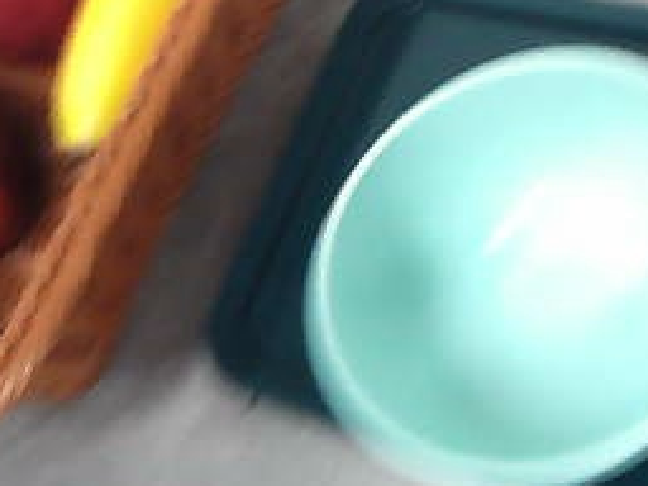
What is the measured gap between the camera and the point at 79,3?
0.459 m

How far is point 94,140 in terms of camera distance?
15.57 inches

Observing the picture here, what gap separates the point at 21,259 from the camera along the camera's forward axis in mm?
451

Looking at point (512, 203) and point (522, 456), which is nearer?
point (522, 456)

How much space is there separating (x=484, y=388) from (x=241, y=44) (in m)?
0.171

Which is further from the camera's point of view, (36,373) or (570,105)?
(36,373)

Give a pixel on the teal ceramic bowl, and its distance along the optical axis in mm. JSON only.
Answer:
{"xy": [530, 267], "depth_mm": 354}

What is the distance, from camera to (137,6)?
403 millimetres

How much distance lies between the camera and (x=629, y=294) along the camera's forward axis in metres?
0.336

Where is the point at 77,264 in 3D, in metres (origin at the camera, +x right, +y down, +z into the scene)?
(-0.076, 0.007, 0.363)

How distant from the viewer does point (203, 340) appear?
0.407 m

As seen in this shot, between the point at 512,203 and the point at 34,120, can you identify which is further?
the point at 34,120

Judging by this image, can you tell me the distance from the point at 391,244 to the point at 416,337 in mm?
29

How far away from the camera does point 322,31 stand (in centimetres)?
44.2

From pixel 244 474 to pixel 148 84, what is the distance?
0.130 meters

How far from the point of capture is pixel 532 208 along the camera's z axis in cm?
35.4

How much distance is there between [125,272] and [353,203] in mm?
113

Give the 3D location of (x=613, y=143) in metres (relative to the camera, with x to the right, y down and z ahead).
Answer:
(0.083, -0.029, 0.327)
